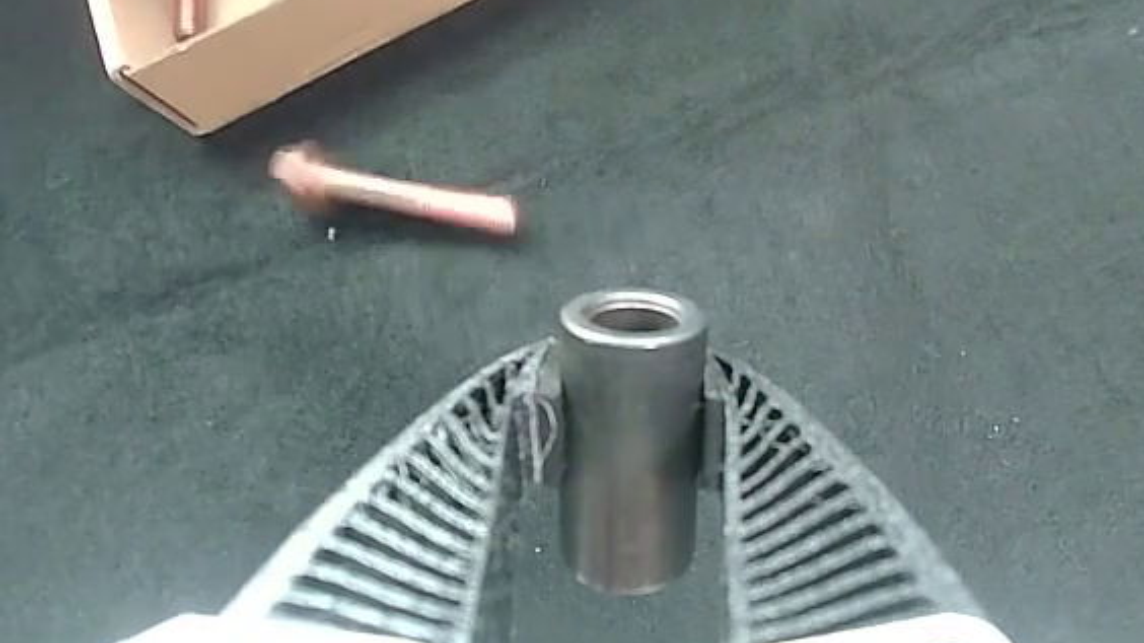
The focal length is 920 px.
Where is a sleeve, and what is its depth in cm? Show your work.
Location: (631, 469)
Edges: (564, 443), (704, 443)
Apparent size = 704 − 564 = 140 px
True size ≈ 1.9 cm
Distance = focal length × true size / apparent size = 920 × 1.9 / 140 = 12.5 cm
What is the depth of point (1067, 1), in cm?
27.4
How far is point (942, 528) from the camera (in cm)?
22.6
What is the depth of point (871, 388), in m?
0.243
